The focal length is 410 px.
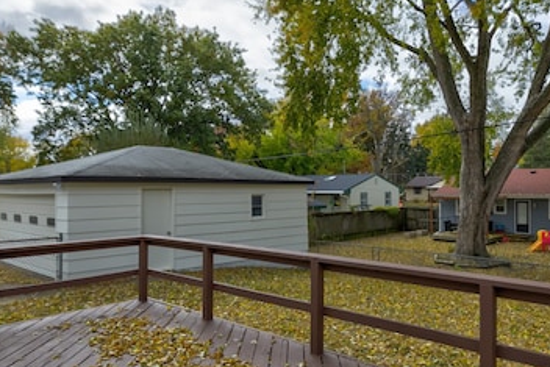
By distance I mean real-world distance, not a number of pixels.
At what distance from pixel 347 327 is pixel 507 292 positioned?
4092 mm

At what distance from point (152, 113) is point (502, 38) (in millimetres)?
16274

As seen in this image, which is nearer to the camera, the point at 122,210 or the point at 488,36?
the point at 122,210

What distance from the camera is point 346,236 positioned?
18872 mm

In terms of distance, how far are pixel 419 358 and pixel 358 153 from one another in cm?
2797

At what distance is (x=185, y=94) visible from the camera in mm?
21661

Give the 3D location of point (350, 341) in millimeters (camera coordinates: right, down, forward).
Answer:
(1066, 2146, 5438)

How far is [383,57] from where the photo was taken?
13.3 metres

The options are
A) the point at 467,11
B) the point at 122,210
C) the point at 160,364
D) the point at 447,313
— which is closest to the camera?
the point at 160,364

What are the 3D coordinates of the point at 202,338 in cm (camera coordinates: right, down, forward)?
(-66, 149, 408)

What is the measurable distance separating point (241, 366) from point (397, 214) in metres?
19.9

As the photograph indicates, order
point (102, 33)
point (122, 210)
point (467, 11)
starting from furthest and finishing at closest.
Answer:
1. point (102, 33)
2. point (467, 11)
3. point (122, 210)

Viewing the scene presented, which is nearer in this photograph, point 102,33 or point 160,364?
point 160,364

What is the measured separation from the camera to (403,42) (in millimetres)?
12583

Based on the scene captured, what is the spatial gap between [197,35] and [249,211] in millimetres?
14400

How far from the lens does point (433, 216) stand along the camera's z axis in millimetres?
21911

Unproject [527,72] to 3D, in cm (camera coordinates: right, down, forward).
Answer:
(809, -355, 1204)

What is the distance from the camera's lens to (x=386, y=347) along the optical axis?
522 centimetres

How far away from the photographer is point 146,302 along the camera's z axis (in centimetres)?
539

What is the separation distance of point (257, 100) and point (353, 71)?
453 inches

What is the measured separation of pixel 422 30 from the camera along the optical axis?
41.4ft

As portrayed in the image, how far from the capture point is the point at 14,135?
3673 cm
